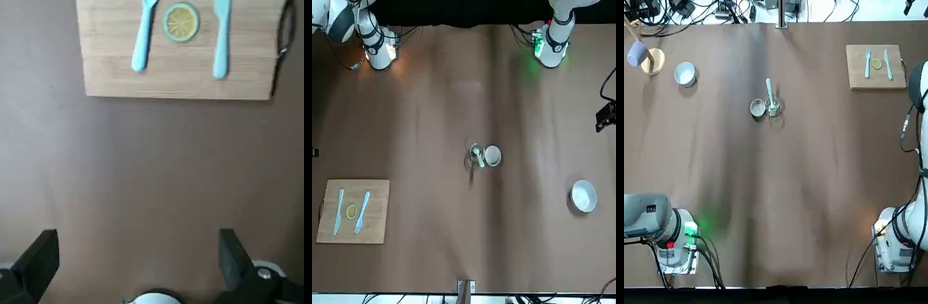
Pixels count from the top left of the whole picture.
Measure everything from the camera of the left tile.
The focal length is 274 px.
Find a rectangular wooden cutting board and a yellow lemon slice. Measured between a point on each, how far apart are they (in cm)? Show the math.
Rectangular wooden cutting board: at (113, 72), depth ≈ 49.0 cm
Yellow lemon slice: at (181, 21), depth ≈ 44.4 cm
Difference across the image ≈ 14.0 cm
Depth difference = 49.0 - 44.4 = 4.6 cm
Straight-line distance = √(difference across the image² + depth difference²) = √(14.0² + 4.6²) = 14.7 cm
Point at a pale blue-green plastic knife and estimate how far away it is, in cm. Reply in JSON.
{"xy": [222, 18], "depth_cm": 43.7}
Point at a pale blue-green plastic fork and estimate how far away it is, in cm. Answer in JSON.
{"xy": [144, 16], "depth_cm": 44.4}
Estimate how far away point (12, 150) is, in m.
0.596
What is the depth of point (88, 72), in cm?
49.7
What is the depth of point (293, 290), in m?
0.094
